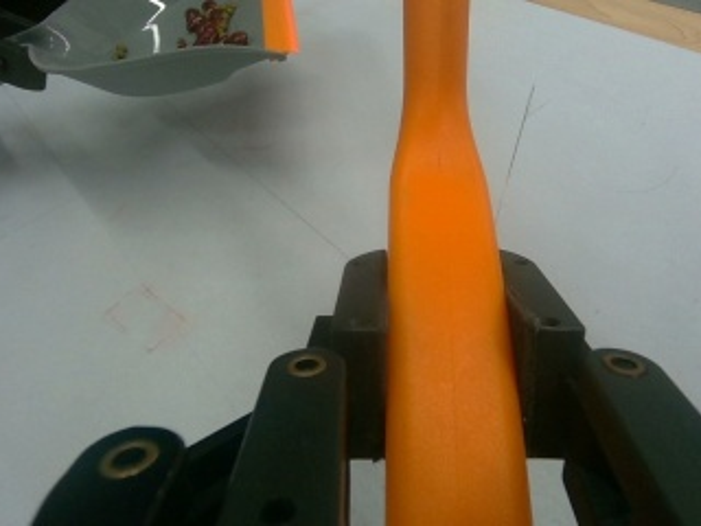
From the lens, pixel [329, 152] is about 0.327 metres away.
The range from the camera to pixel [590, 246] is 0.239 metres.
A straight line from pixel [228, 294] to the matte orange brush handle seen at [445, 272] would be 0.194 metres long.
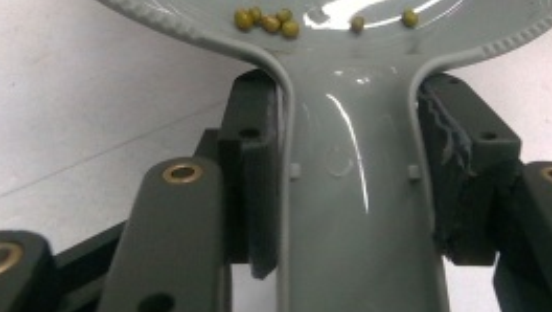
From the lens, pixel [274, 260] is about 0.085 metres away.
The range from the camera to pixel [17, 292] is 0.055 metres.
A straight line from pixel [28, 5] to pixel [245, 183] would be 0.164 metres long.
